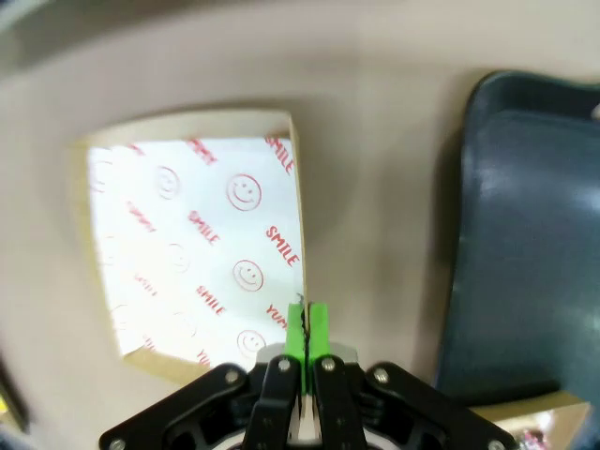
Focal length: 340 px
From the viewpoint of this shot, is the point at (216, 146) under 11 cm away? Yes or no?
No.

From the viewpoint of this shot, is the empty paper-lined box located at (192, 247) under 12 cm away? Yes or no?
No.

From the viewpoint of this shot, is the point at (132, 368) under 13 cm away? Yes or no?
No.

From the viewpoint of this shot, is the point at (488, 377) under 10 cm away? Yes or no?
No.

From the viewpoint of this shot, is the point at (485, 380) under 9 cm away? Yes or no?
No.

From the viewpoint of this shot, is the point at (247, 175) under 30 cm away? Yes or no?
Yes.

